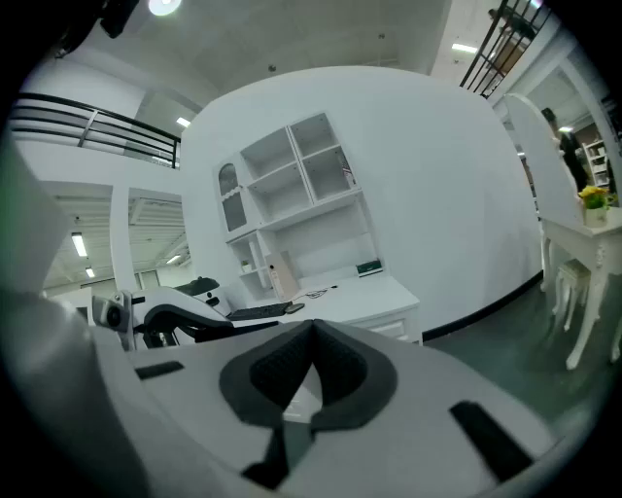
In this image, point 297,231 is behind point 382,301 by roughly 62.2 cm.
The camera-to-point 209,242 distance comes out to 156.2 cm.
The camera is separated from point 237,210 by 98.6 cm.
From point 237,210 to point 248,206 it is 10.6 cm.
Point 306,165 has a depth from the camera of 92.6 cm.
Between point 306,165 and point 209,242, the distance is 144.5 cm.
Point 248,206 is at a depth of 95.3 cm.
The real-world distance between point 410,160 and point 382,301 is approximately 104.1 cm.
